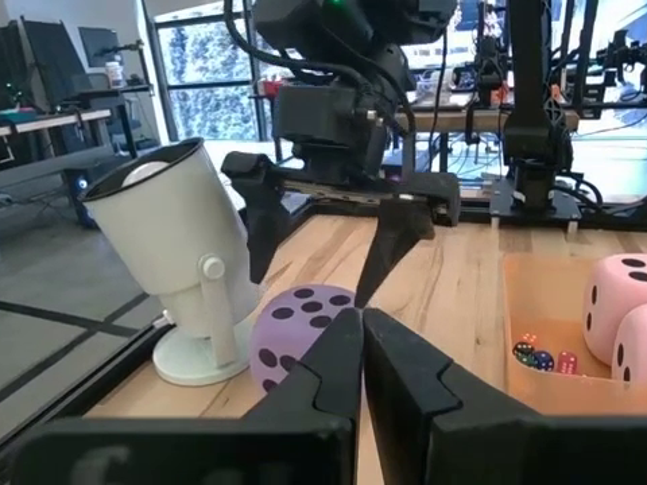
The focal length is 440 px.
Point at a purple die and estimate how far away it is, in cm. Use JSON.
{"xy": [299, 311], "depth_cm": 33.5}
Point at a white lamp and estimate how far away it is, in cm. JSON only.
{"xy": [158, 204], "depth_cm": 32.3}
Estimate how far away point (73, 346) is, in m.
1.931
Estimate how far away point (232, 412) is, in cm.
35.2
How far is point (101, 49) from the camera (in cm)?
369.8
